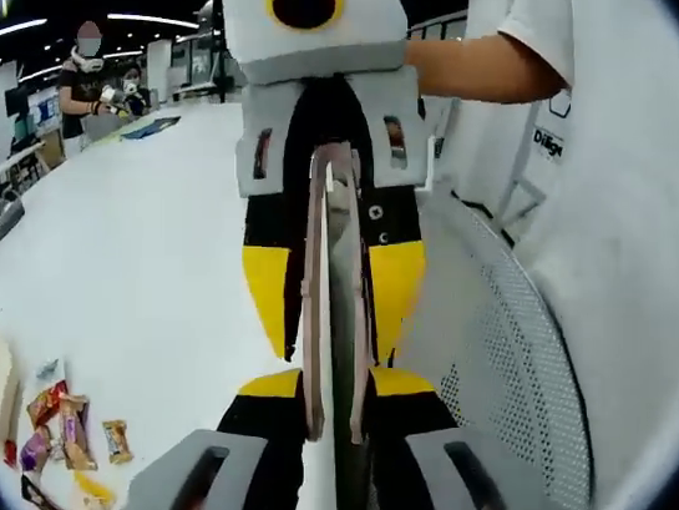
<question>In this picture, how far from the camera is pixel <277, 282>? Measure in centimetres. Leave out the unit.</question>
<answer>10.1</answer>
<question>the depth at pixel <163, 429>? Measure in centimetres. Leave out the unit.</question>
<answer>16.0</answer>
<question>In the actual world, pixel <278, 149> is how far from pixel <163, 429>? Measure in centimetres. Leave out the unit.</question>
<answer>24.9</answer>
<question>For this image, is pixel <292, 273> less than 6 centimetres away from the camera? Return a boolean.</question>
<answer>false</answer>
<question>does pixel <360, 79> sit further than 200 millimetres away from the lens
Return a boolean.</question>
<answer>false</answer>
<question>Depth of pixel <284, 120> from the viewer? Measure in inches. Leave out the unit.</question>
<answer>4.2</answer>
